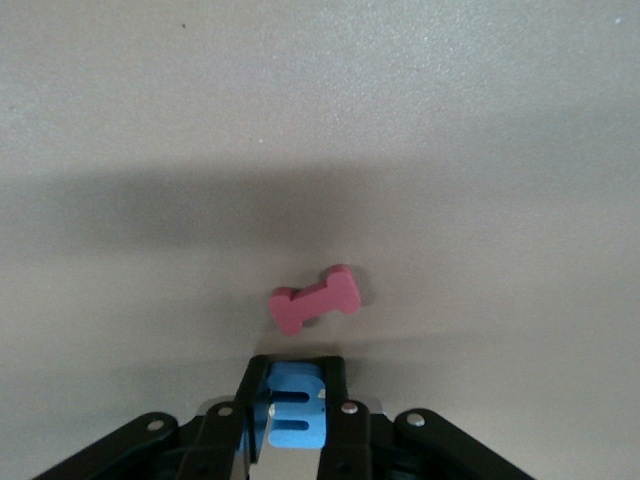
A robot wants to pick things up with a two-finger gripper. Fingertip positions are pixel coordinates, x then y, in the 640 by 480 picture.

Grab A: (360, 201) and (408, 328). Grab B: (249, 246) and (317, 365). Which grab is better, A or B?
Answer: B

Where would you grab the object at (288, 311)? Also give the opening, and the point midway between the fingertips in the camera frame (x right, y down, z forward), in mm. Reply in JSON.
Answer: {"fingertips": [[280, 341], [345, 246]], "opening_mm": 46, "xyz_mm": [-4, 20, 146]}

